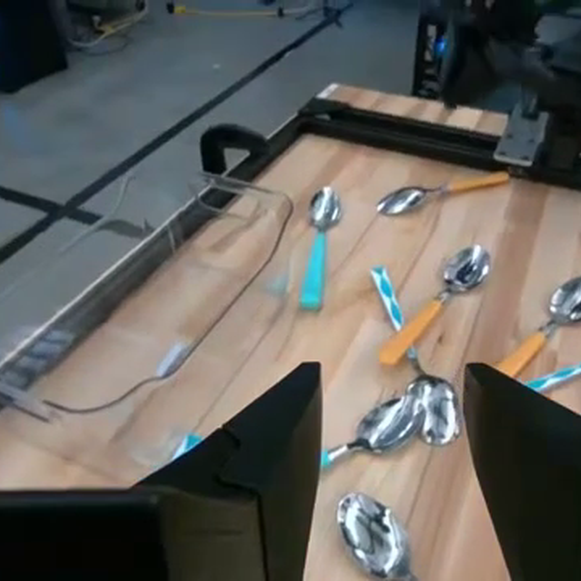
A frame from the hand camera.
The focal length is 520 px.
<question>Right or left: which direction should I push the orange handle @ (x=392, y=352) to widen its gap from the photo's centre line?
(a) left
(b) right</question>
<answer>b</answer>
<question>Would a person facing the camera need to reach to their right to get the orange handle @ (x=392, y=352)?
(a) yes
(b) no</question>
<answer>b</answer>
